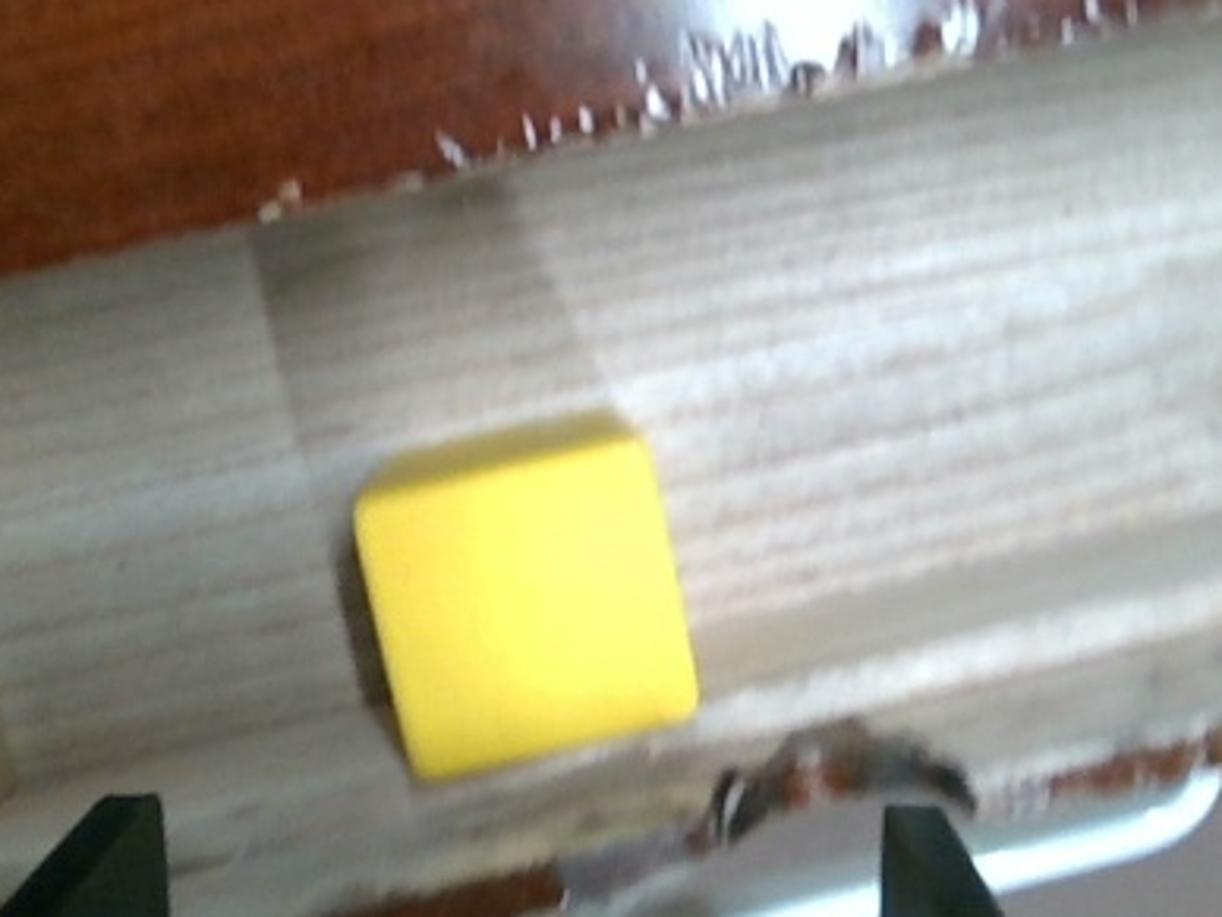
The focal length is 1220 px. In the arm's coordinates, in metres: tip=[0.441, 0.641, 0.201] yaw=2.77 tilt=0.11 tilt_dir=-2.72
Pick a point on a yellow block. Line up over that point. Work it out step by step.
Yellow block: pixel (521, 575)
Spot straight below the gripper: (530, 729)
Offset right in the picture ~ -0.002 m
Offset up in the picture ~ 0.026 m
Picture right, in the arm's axes = (cos(yaw), sin(yaw)) = (cos(2.77), sin(2.77)) = (-0.932, 0.363)
Picture up, in the arm's axes = (-sin(yaw), cos(yaw)) = (-0.363, -0.932)
Move = offset right * picture right + offset up * picture up = -0.002 * (-0.932, 0.363) + 0.026 * (-0.363, -0.932) = (-0.008, -0.025) m
Goal = tip + move = (0.441, 0.641) + (-0.008, -0.025) = (0.433, 0.616) m
Distance to move = sqrt((-0.008)**2 + (-0.025)**2) = 0.026 m
Lined up before the move (within 0.02 m)? 0.026 >= 0.02, so no
